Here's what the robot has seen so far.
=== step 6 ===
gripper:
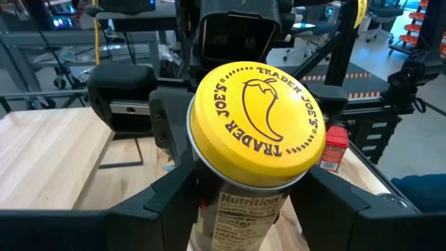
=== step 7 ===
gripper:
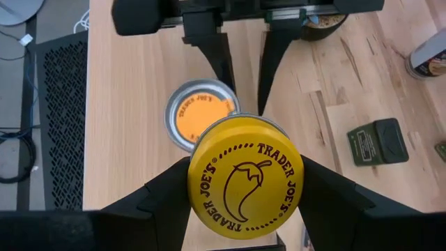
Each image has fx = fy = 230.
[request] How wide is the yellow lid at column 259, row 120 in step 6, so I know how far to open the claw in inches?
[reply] ~1.7 inches
